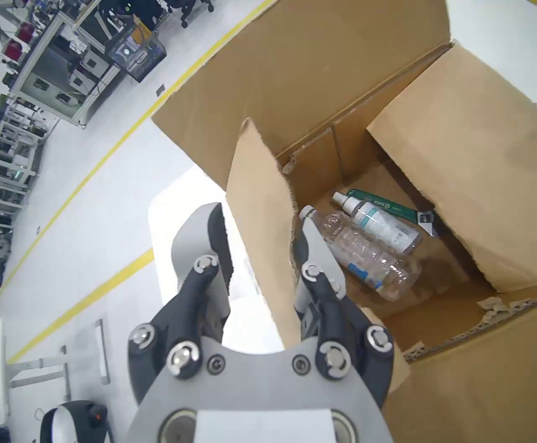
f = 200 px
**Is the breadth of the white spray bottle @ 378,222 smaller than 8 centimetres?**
yes

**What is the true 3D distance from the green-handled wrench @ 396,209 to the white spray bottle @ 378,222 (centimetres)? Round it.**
That's roughly 6 centimetres.

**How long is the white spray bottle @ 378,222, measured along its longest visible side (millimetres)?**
Estimated 134 millimetres.

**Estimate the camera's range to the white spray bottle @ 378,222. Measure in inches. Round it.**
Its depth is about 11 inches.

